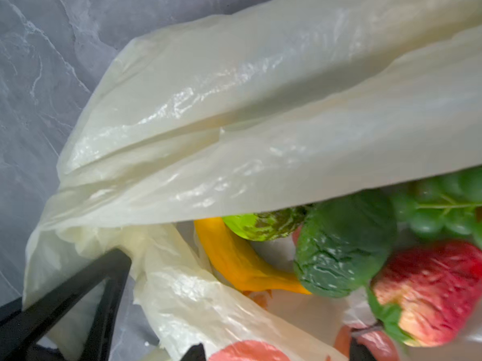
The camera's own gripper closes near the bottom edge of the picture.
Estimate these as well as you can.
**Question:** What is the vertical displacement of the plastic bag at (194, 93) from the gripper axis in the end effector's frame?
(1) 74 millimeters up (2) 74 millimeters down
**Answer:** (1)

**Question:** How far apart are the fingertips and the red fruit at (434, 279)?
(1) 869 millimeters (2) 102 millimeters (3) 209 millimeters (4) 426 millimeters
**Answer:** (2)

**Question:** What is the forward (approach-axis) distance from the jaw tips to the plastic bag at (194, 93)?
(1) 69 millimeters (2) 124 millimeters
**Answer:** (1)

**Question:** The plastic bag at (194, 93) sideways from the fingers: how far?
(1) 34 millimeters to the right (2) 34 millimeters to the left
**Answer:** (2)

